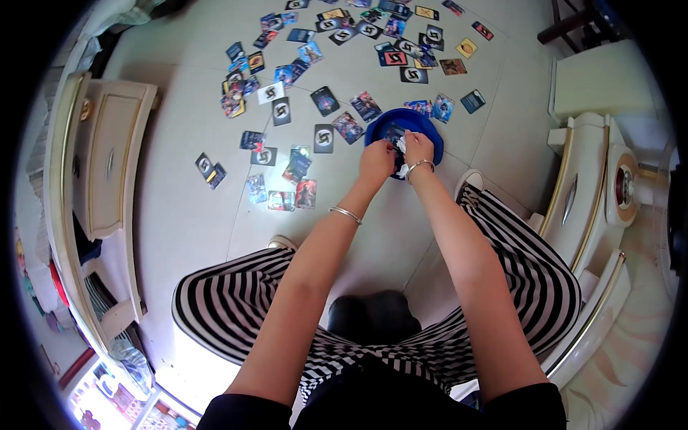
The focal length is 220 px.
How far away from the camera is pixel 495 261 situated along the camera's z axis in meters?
0.244

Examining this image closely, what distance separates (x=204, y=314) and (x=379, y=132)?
0.547 metres

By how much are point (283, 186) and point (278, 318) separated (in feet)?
1.481

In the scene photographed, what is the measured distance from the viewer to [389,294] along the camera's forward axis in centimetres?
65.4

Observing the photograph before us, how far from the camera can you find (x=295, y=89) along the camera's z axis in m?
0.550

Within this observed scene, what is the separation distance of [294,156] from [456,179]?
48.1 centimetres

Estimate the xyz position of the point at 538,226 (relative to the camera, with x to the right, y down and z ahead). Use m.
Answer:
(0.592, 0.018, 0.506)

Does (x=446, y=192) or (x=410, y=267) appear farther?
(x=410, y=267)

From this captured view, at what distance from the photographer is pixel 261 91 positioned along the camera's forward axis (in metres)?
0.543

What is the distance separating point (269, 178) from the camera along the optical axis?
615 mm

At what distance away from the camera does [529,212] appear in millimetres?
590

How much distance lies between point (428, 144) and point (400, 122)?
7.64 inches

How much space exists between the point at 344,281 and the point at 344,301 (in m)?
0.065

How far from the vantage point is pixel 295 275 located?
27.9cm

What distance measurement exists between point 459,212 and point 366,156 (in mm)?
199

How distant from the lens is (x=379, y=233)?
62.7 cm

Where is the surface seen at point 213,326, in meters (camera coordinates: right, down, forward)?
(-0.208, 0.161, 0.258)

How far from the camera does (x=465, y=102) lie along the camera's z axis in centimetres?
52.8

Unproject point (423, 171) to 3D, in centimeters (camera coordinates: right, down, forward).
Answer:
(13.4, -8.9, 38.3)
